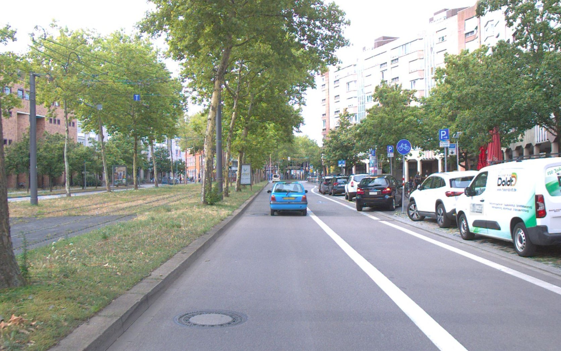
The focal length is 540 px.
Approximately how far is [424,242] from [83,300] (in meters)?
9.14

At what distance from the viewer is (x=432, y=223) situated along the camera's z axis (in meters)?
17.6

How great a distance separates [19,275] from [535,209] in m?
8.68

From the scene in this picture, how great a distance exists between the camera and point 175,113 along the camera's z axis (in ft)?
237

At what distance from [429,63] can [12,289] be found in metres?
75.4

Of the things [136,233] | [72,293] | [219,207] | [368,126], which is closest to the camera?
[72,293]

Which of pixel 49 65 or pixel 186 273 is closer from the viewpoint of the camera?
pixel 186 273

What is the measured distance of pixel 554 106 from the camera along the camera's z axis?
2200cm

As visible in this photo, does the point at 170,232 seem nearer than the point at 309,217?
Yes

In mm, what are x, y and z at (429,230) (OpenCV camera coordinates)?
(4444, 1553, 16094)

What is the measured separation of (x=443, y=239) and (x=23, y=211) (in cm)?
2212

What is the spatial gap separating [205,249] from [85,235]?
4.96m

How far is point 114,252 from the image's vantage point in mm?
9520

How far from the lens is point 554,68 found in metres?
19.4

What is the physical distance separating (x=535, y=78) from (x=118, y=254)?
1781 cm

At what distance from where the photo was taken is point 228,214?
2030 cm

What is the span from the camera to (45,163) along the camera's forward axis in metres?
62.2

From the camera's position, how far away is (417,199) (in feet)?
61.7

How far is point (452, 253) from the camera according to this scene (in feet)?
36.1

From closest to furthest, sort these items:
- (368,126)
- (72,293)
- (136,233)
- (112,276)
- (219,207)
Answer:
(72,293), (112,276), (136,233), (219,207), (368,126)

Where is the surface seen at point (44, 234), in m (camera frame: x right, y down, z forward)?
(-7.04, 1.66, 16.18)

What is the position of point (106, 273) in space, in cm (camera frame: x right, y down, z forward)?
(-236, 127, 738)

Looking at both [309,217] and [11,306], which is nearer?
[11,306]
